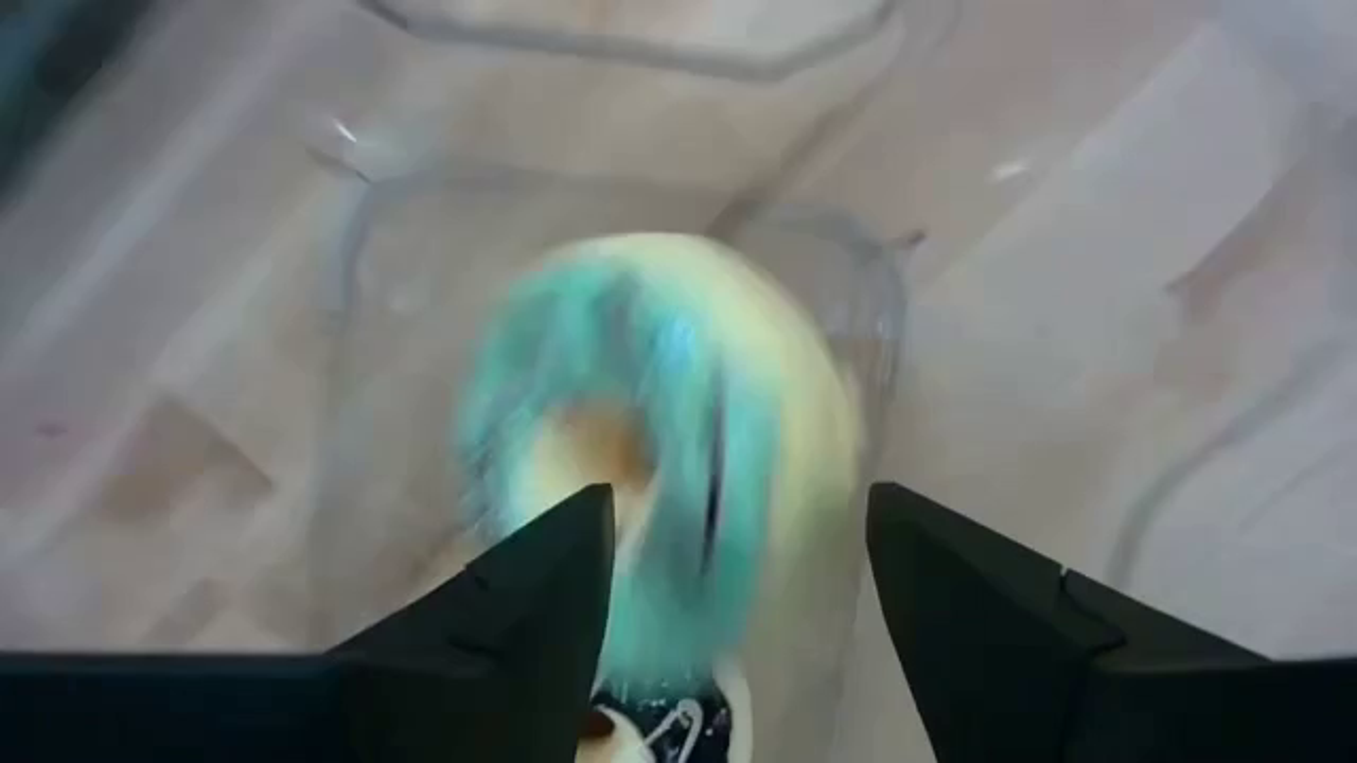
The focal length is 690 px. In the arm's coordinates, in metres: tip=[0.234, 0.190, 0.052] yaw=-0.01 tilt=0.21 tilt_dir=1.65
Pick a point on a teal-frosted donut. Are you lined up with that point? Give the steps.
Teal-frosted donut: pixel (660, 458)
Going straight down, the gripper lands at: (735, 452)
Offset right in the image ≈ -0.017 m
Offset up in the image ≈ -0.002 m
Image right, in the arm's axes = (cos(yaw), sin(yaw)) = (cos(-0.01), sin(-0.01)) = (1.000, -0.010)
Image up, in the arm's axes = (-sin(yaw), cos(yaw)) = (0.010, 1.000)
Move = offset right × image right + offset up × image up = -0.017 × (1.000, -0.010) + (-0.002) × (0.010, 1.000) = (-0.017, -0.002) m
Goal = tip + move = (0.234, 0.190) + (-0.017, -0.002) = (0.217, 0.188) m
Distance to move = √((-0.017)² + (-0.002)²) = 0.017 m
Lined up (within 0.02 m)? 0.017 < 0.02, so yes
